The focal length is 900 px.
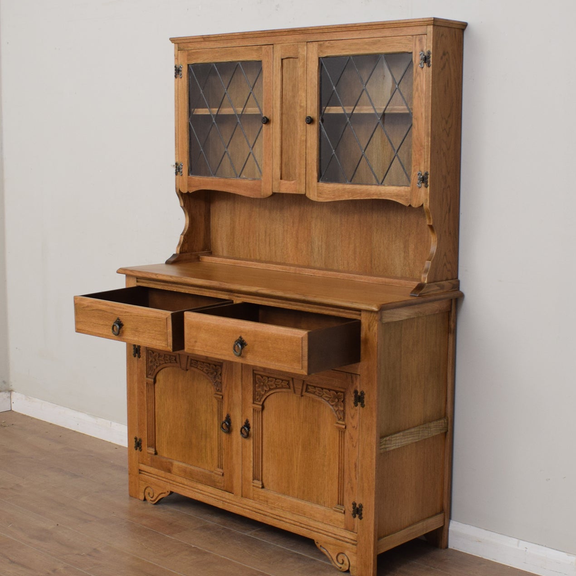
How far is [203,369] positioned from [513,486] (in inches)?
46.0

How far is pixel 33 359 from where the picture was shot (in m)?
4.79

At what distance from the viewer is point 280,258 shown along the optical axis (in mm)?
3544

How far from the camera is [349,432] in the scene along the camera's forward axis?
289 centimetres

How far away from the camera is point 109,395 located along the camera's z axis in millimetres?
4398

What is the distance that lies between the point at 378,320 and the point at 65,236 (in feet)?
7.41

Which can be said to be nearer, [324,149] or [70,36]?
[324,149]

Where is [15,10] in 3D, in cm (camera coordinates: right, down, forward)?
(-138, -141, 462)

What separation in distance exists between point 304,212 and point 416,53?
84cm

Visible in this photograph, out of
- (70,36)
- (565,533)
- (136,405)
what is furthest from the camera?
(70,36)

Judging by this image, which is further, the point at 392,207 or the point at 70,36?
the point at 70,36

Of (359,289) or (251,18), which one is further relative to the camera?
(251,18)

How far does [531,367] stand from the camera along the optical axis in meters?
2.92

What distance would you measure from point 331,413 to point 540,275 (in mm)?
804

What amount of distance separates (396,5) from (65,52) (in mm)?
1927

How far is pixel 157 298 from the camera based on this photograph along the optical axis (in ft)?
11.7

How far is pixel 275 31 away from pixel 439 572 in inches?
75.3

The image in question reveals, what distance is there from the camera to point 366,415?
2.84m

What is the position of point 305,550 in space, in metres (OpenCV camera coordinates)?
(0.06, 0.91, 3.13)

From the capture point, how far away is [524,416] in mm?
2955

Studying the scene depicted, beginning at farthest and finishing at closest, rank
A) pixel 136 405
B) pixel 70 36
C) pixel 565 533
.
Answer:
pixel 70 36, pixel 136 405, pixel 565 533

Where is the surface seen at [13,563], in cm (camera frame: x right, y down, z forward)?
(-91, 91, 300)

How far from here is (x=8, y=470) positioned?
392 centimetres
